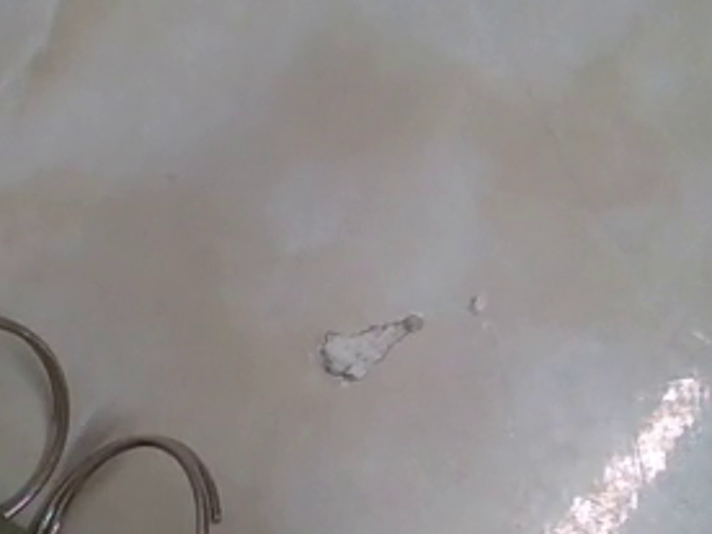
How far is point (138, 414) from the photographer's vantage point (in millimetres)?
102

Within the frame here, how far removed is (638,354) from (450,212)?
0.088ft

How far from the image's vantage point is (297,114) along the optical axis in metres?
0.112

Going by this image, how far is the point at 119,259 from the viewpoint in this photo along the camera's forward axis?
104 mm

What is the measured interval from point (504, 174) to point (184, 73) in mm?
37

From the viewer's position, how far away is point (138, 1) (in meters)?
0.109

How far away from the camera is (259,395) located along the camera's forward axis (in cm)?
10.6

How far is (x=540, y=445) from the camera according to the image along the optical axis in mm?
115

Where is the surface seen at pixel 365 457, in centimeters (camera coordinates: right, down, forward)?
(0.1, 2.0, 10.8)

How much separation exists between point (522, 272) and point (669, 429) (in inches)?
0.97

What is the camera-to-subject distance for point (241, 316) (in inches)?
4.20

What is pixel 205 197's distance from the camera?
108 millimetres

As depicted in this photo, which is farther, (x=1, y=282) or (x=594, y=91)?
(x=594, y=91)

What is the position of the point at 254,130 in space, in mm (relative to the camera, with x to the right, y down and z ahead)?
(-11, -14, 110)

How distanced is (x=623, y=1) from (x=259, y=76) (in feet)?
0.145

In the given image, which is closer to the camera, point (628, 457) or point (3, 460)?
point (3, 460)

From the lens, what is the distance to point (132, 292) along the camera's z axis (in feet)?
0.340

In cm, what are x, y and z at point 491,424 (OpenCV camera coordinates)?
(1.4, 1.7, 11.3)

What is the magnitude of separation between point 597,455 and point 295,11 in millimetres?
59
